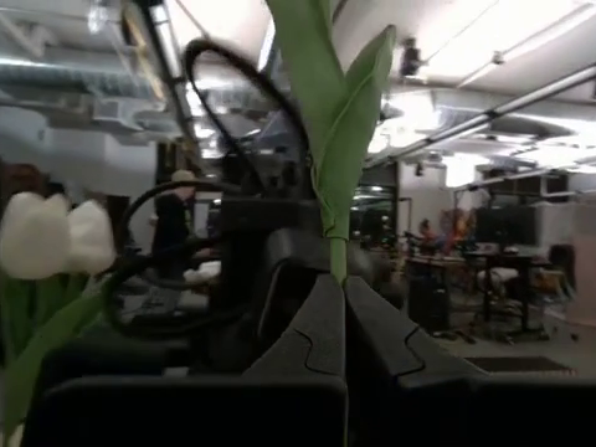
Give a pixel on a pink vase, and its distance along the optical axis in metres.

Not visible.

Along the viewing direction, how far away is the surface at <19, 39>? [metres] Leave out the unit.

3.88

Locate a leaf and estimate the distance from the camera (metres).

<330, 101>, 0.12 meters

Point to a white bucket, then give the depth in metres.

Not found.

